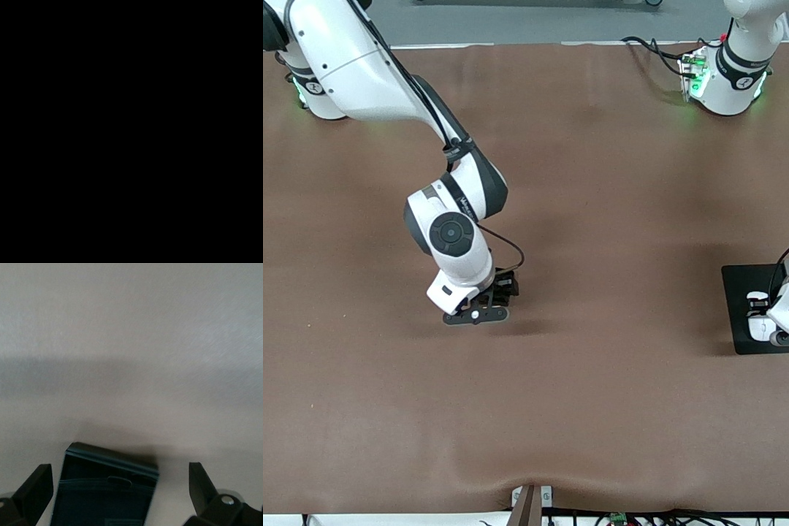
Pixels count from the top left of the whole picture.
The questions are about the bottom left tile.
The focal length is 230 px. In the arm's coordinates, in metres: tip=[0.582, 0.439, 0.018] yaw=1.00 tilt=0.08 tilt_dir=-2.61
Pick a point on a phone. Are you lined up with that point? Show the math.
Phone: pixel (106, 490)
Going straight down, the gripper lands at: (121, 466)
Gap right in the picture ≈ -0.012 m
Gap up in the picture ≈ -0.018 m
Picture right, in the arm's axes = (cos(yaw), sin(yaw)) = (cos(1.00), sin(1.00)) = (0.540, 0.841)
Picture up, in the arm's axes = (-sin(yaw), cos(yaw)) = (-0.841, 0.540)
Move = gap right × picture right + gap up × picture up = -0.012 × (0.540, 0.841) + (-0.018) × (-0.841, 0.540) = (0.009, -0.020) m
New position = tip + move = (0.582, 0.439) + (0.009, -0.020) = (0.591, 0.419) m
Distance to move = √(0.009² + (-0.020)²) = 0.022 m
Lined up (within 0.02 m)? 0.022 ≥ 0.02, so no
